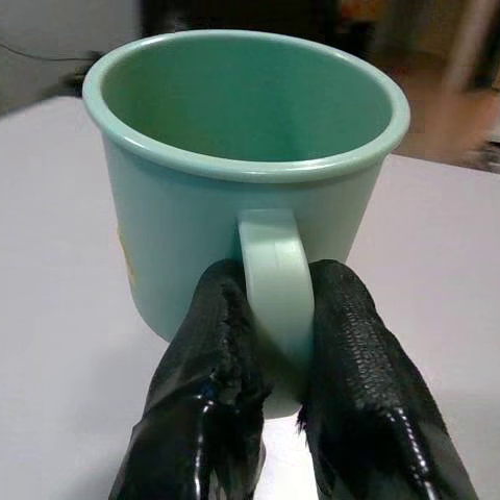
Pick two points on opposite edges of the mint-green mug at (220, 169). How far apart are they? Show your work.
Physical size ≈ 10.8 cm
Endpoints: (156, 333), (273, 34)
Size in pixels = sqrt((273 - 156)^2 + (333 - 34)^2) = 321 px
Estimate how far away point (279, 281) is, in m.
0.076
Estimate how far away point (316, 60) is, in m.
0.137
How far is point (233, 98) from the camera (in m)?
0.152
